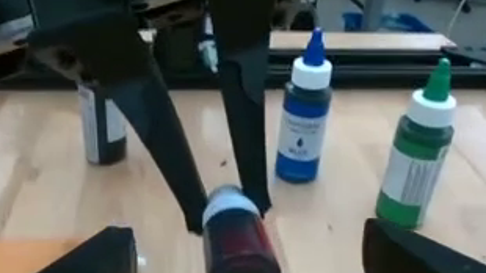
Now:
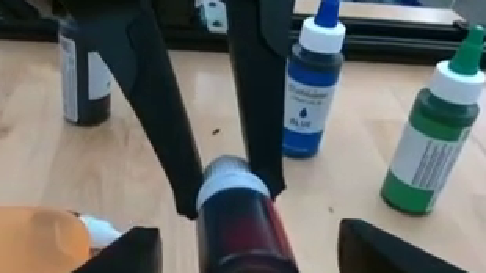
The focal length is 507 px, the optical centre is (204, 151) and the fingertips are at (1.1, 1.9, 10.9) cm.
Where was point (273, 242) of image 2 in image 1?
[259, 246]
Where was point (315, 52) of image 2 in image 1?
[305, 88]
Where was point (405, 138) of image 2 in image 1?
[391, 160]
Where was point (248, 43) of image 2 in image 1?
[234, 97]
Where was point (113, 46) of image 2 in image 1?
[132, 106]
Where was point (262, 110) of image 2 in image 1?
[248, 148]
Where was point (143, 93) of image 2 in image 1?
[156, 140]
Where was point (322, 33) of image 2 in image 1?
[310, 72]
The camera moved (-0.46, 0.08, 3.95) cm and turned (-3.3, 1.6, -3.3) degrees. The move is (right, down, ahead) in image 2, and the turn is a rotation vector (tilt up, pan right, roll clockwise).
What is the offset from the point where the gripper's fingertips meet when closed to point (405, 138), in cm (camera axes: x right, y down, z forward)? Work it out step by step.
Match in image 1: (391, 160)
Lens distortion: small
With the camera's turn undone = (391, 160) rotated by (3.3, -1.6, 3.3) degrees = (375, 141)
Shift in x = 375 - 405 = -30 px
Pixels from centre = 375 - 204 = 171 px
Depth = (focal length × move right - pixels from centre × move ahead) / shift = (507 × (-0.46) - 171 × 3.95) / (-30) = (-233.22 - 675.45) / (-30) = -908.67 / (-30) = 30.3 cm
Right of the camera = (x - centre x) × depth / focal length = (405 - 204) × 30.3 / 507 = 12.0 cm
Down from the camera = (y - centre y) × depth / focal length = (138 - 151) × 30.3 / 507 = -0.8 cm
Offset = (right, down, depth) - fingertips = (12.0, -0.8, 30.3) - (1.1, 1.9, 10.9) = (10.9, -2.7, 19.4) cm
Between the fingers? no
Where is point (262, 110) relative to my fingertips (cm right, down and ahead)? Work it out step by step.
Match in image 1: (248, 148)
Lens distortion: small
With the camera's turn undone = (248, 148) rotated by (3.3, -1.6, 3.3) degrees = (235, 121)
Shift in x = 235 - 262 = -27 px
Pixels from centre = 235 - 204 = 31 px
Depth = (focal length × move right - pixels from centre × move ahead) / shift = (507 × (-0.46) - 31 × 3.95) / (-27) = (-233.22 - 122.45) / (-27) = -355.67 / (-27) = 13.2 cm
Right of the camera = (x - centre x) × depth / focal length = (262 - 204) × 13.2 / 507 = 1.5 cm
Down from the camera = (y - centre y) × depth / focal length = (110 - 151) × 13.2 / 507 = -1.1 cm
Offset = (right, down, depth) - fingertips = (1.5, -1.1, 13.2) - (1.1, 1.9, 10.9) = (0.4, -3.0, 2.3) cm
Between the fingers? no
